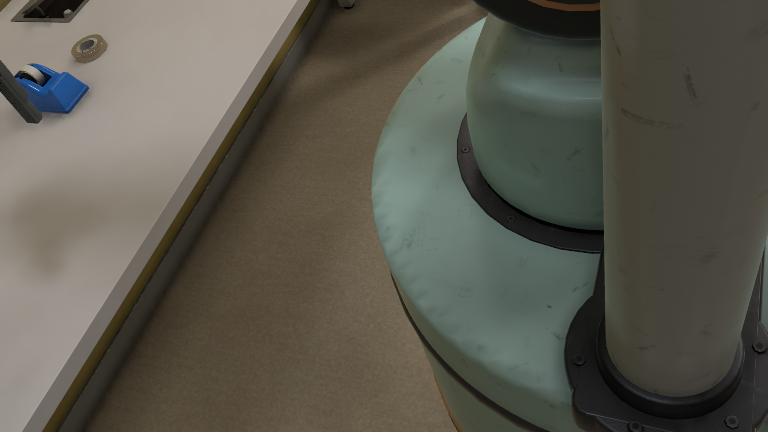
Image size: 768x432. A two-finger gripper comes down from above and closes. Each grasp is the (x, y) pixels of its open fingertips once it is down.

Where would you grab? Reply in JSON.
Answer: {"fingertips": [[68, 63], [111, 38]]}

